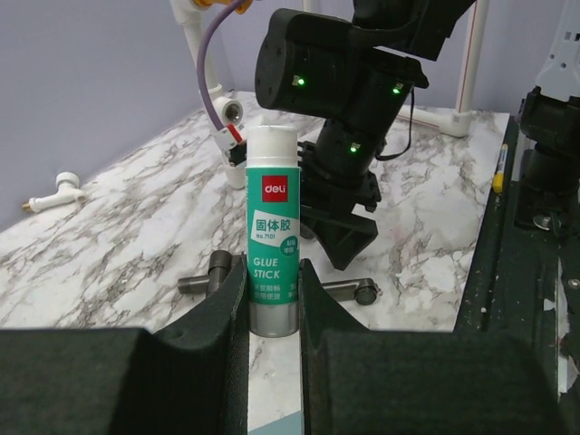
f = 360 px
the green glue stick at (273, 172) real-world length	7 cm
object width the green glue stick at (273, 172)	2 cm
the green glue stick at (273, 172) depth from viewpoint	12 cm
